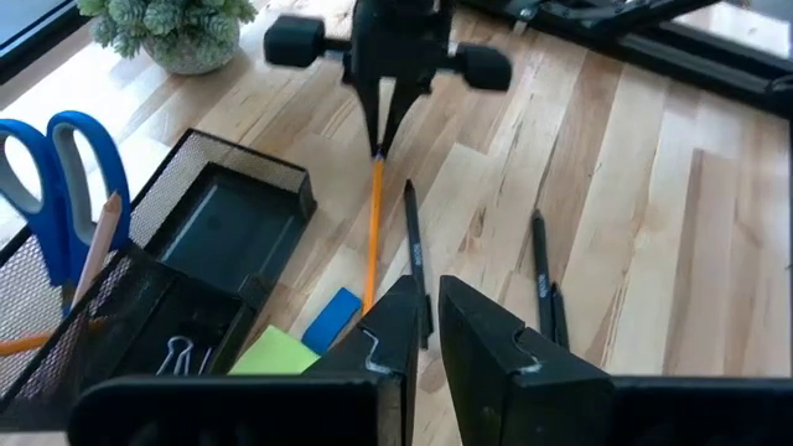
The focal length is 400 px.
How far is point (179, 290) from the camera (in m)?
0.281
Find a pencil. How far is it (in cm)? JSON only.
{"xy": [105, 242], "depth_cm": 19.3}
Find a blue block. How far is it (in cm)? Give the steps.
Position in the image: (330, 319)
Edge pixels: (309, 349), (355, 293)
Span in the image = √((355 - 309)² + (349 - 293)²) = 72 px
True span ≈ 5.1 cm
Depth = focal length × true span / span in the image = 400 × 5.1 / 72 = 28.3 cm
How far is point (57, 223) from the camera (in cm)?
20.2
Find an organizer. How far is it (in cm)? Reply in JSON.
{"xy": [236, 236], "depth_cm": 32.4}
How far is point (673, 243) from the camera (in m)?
0.351
